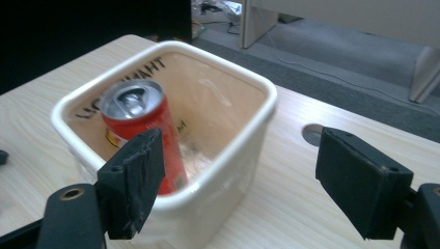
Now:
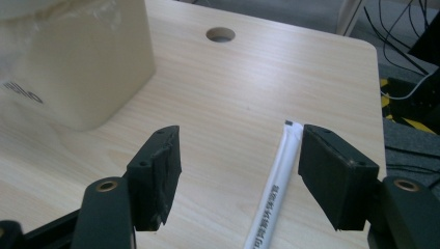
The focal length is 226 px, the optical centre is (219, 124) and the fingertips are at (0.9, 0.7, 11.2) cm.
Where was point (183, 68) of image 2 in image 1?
[280, 180]
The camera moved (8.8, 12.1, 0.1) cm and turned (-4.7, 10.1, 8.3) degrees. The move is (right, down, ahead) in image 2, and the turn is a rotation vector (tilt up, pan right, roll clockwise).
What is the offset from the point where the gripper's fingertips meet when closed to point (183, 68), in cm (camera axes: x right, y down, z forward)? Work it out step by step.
Same point in image 1: (280, 180)
Lens distortion: small
Corrected for the turn = (280, 180) rotated by (4.7, -10.1, -8.3) degrees = (244, 153)
Shift in y = 153 − 68 = 85 px
Pixels from centre = 153 − 124 = 29 px
Depth = (focal length × move down − pixels from centre × move ahead) ÷ shift = (226 × 12.1 − 29 × 0.1) ÷ 85 = (2734.6 − 2.9) ÷ 85 = 2731.7 ÷ 85 = 32.1 cm
Right of the camera = (x − centre x) × depth ÷ focal length = (183 − 219) × 32.1 ÷ 226 = -5.1 cm
Down from the camera = (y − centre y) × depth ÷ focal length = (68 − 124) × 32.1 ÷ 226 = -8.0 cm
From the fingertips = (right, down, depth) − fingertips = (-5.1, -8.0, 32.1) − (0.9, 0.7, 11.2) = (-6.0, -8.7, 20.9) cm
If I closed now, would that point be between the fingertips? no
